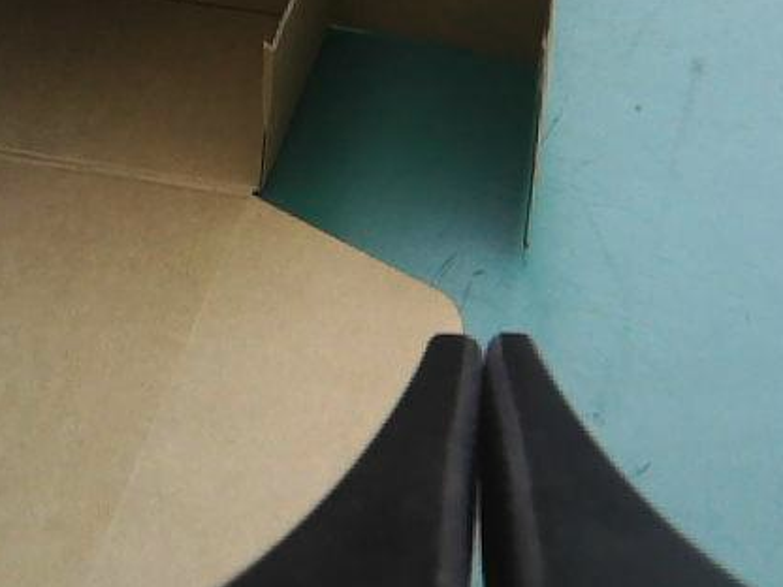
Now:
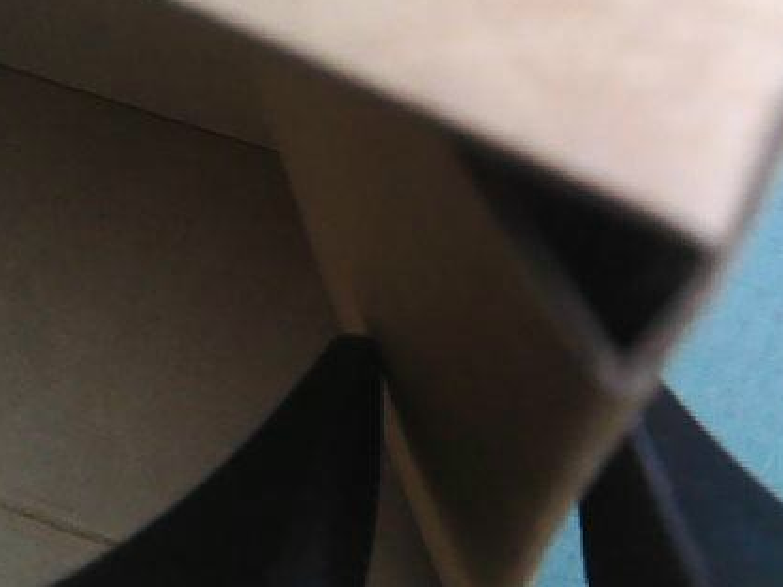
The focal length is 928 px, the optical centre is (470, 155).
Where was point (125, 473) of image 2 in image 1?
[81, 113]
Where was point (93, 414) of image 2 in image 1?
[56, 98]
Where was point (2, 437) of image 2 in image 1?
[12, 118]
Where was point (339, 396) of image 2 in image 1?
on the gripper
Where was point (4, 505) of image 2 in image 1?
[24, 141]
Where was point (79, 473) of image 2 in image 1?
[58, 120]
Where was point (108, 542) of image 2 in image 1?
[83, 138]
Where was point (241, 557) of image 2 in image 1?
on the gripper
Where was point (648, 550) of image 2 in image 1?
on the gripper
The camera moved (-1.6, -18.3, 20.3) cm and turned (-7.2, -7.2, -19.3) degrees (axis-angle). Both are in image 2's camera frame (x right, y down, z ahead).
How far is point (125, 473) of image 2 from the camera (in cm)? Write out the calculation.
Match in image 1: (81, 113)
Lens distortion: small
Corrected for the turn = (81, 113) rotated by (7.2, 7.2, 19.3) degrees = (257, -104)
Shift in y = -104 - 473 = -577 px
Pixels from centre = -104 - 155 = -259 px
Depth = (focal length * move down - pixels from centre * move ahead) / shift = (928 * (-18.3) - (-259) * 20.3) / (-577) = (-16982.4 - (-5257.7)) / (-577) = -11724.7 / (-577) = 20.3 cm
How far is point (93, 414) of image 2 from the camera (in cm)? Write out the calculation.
Match in image 1: (56, 98)
Lens distortion: small
Corrected for the turn = (56, 98) rotated by (7.2, 7.2, 19.3) degrees = (239, -126)
Shift in y = -126 - 414 = -540 px
Pixels from centre = -126 - 155 = -281 px
Depth = (focal length * move down - pixels from centre * move ahead) / shift = (928 * (-18.3) - (-281) * 20.3) / (-540) = (-16982.4 - (-5704.3)) / (-540) = -11278.1 / (-540) = 20.9 cm
